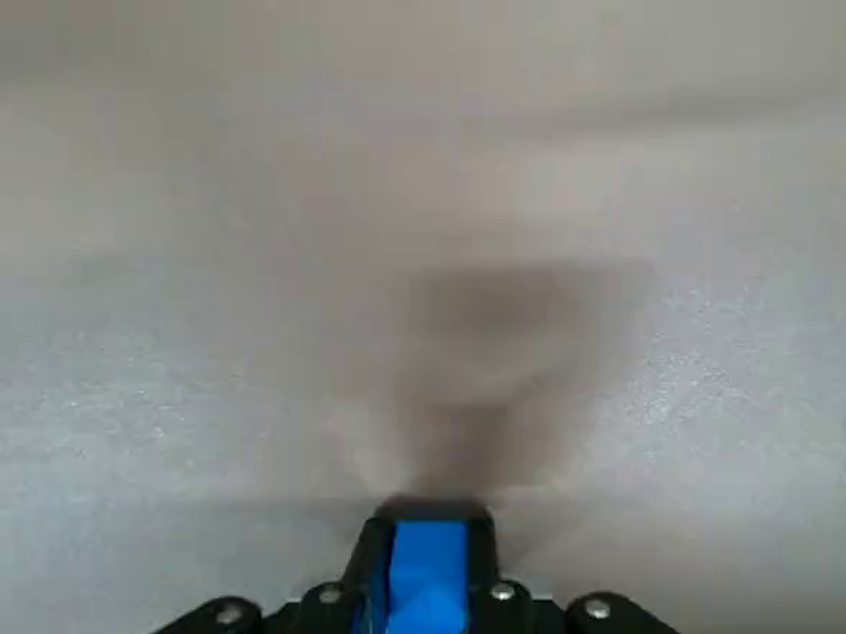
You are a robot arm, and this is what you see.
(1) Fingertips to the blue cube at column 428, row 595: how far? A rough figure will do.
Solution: 34mm
